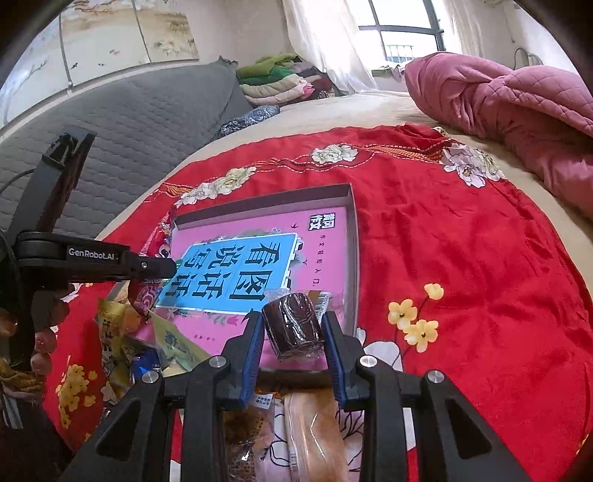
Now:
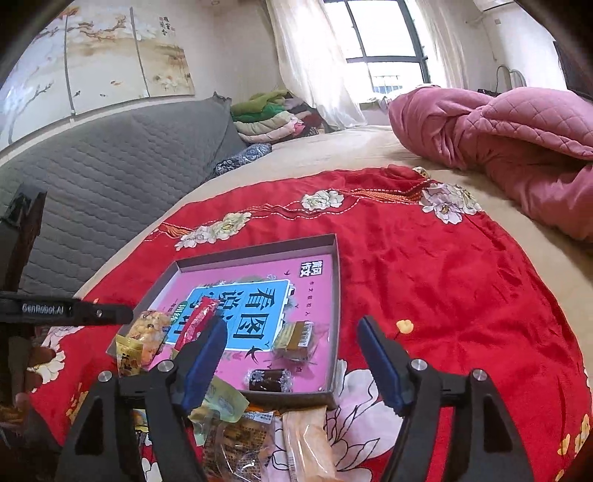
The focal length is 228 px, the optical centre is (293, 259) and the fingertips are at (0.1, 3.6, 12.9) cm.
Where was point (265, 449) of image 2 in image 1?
[262, 439]
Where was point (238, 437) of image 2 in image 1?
[229, 423]
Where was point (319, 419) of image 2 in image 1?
[329, 404]
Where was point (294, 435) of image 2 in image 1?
[298, 423]
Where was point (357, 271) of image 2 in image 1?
[374, 225]
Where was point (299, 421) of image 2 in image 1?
[304, 405]
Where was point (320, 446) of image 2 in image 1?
[329, 438]
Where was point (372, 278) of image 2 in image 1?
[392, 233]
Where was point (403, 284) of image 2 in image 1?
[428, 242]
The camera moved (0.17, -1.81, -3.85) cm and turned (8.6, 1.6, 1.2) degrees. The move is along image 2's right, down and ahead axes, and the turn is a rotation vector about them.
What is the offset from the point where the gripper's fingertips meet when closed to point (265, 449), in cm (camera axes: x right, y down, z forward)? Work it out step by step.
In image 1: (262, 439)
Lens distortion: too large to triangulate
Estimated depth ≈ 13.1 cm
Right of the camera ≈ -2.2 cm
Down from the camera ≈ 14.8 cm
From the fingertips = (right, down, depth) - fingertips = (-2.2, 14.8, 13.1) - (0.1, 3.6, 12.9) = (-2.3, 11.2, 0.2) cm
Between the fingers? no
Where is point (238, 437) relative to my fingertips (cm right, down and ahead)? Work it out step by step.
In image 1: (229, 423)
Lens distortion: too large to triangulate
Estimated depth ≈ 13.1 cm
Right of the camera ≈ -4.2 cm
Down from the camera ≈ 13.6 cm
From the fingertips = (right, down, depth) - fingertips = (-4.2, 13.6, 13.1) - (0.1, 3.6, 12.9) = (-4.3, 10.0, 0.2) cm
Between the fingers? no
